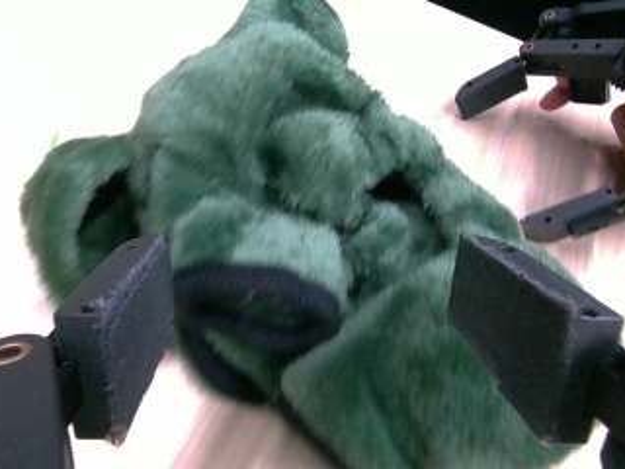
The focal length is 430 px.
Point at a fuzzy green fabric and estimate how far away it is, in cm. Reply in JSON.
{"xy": [307, 200], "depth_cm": 14.8}
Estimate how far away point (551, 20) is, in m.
0.244
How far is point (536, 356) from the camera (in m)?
0.068
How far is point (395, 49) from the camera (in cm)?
30.5
